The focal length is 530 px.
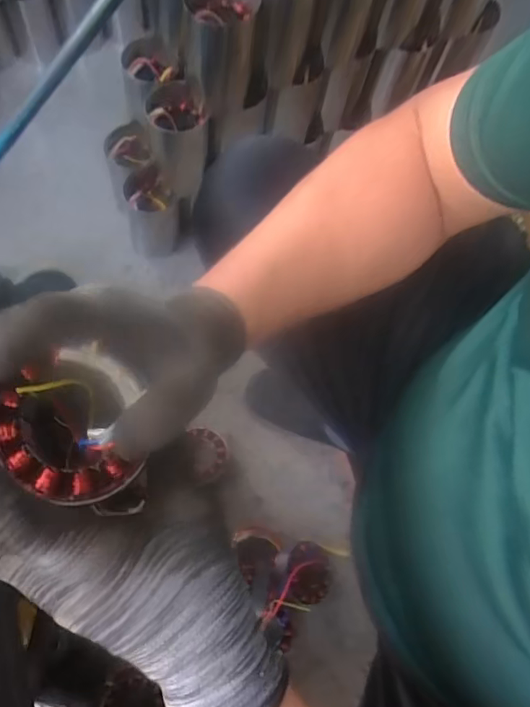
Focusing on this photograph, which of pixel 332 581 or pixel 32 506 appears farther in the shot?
pixel 332 581

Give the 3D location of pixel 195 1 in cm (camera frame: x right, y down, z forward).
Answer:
(-9.3, -41.3, 67.8)

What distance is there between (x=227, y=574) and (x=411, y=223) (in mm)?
286

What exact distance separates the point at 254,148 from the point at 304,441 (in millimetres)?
494

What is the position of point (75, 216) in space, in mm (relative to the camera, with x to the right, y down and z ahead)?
(-369, -253, 998)

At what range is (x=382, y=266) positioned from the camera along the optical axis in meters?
0.420

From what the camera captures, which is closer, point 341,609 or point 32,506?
point 32,506

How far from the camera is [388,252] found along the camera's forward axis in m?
0.418

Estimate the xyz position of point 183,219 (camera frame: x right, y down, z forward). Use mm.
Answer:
(-144, -214, 896)

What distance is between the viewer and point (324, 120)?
91.2 centimetres

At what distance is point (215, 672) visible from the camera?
233 millimetres

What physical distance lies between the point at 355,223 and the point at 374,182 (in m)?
0.030

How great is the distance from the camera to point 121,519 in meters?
0.241

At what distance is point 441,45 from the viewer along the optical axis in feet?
2.885

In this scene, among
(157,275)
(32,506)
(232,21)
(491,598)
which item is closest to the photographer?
(32,506)

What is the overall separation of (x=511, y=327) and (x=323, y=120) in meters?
0.651

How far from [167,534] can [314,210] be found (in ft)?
0.815

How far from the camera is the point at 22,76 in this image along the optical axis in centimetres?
111.8

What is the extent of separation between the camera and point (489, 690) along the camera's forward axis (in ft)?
1.154

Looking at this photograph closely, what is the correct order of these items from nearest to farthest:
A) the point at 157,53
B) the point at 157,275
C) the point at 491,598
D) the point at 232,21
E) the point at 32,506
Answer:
the point at 32,506 < the point at 491,598 < the point at 232,21 < the point at 157,53 < the point at 157,275

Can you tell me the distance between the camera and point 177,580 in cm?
23.6

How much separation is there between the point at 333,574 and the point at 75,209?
78.5 cm
